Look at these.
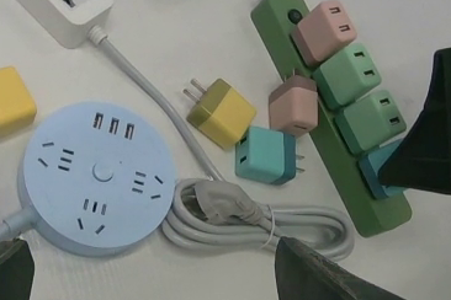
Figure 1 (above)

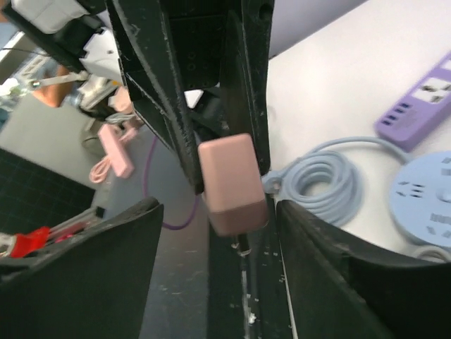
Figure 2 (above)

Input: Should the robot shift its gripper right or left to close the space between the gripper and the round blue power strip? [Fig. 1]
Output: left
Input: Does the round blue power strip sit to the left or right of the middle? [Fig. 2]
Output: right
